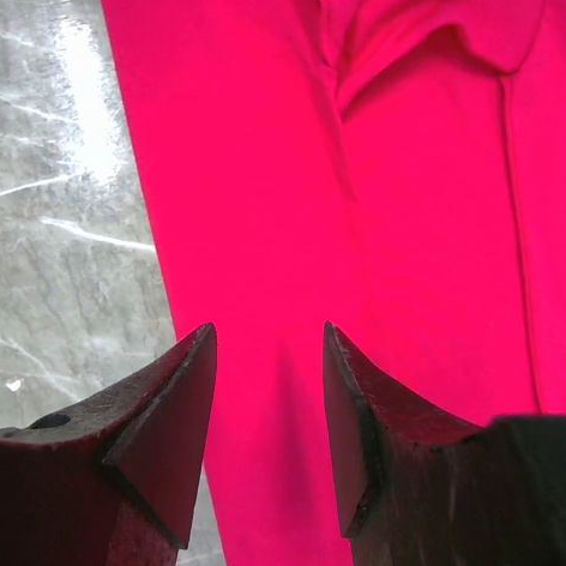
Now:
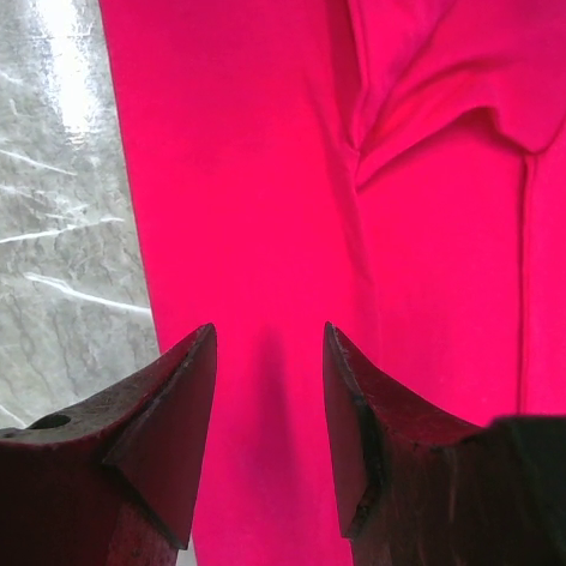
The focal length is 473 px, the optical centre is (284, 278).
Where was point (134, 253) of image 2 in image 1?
[138, 193]
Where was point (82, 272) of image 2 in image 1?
[91, 214]
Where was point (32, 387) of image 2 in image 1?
[49, 328]
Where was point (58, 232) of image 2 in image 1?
[68, 177]
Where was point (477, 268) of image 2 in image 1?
[466, 188]
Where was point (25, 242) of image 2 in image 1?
[39, 188]
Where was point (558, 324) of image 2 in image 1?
[556, 240]
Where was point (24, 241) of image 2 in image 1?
[38, 187]
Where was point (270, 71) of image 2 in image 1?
[250, 15]
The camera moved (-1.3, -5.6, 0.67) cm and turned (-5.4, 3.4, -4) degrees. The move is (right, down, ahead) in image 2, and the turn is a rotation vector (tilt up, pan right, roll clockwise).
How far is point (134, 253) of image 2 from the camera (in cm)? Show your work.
In image 1: (138, 193)
Lens distortion: small
With the camera's turn undone = (138, 193) rotated by (5.4, -3.4, 4) degrees = (111, 132)
Disparity in y = 132 - 253 = -121 px
Pixels from centre = 132 - 278 = -146 px
Depth = (focal length * move down - pixels from centre * move ahead) / disparity = (473 * (-5.6) - (-146) * 0.67) / (-121) = (-2648.8 - (-97.82)) / (-121) = -2550.98 / (-121) = 21.1 cm
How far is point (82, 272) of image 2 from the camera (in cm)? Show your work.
In image 1: (91, 214)
Lens distortion: small
With the camera's turn undone = (91, 214) rotated by (5.4, -3.4, 4) degrees = (60, 150)
Disparity in y = 150 - 272 = -122 px
Pixels from centre = 150 - 278 = -128 px
Depth = (focal length * move down - pixels from centre * move ahead) / disparity = (473 * (-5.6) - (-128) * 0.67) / (-122) = (-2648.8 - (-85.76)) / (-122) = -2563.04 / (-122) = 21.0 cm
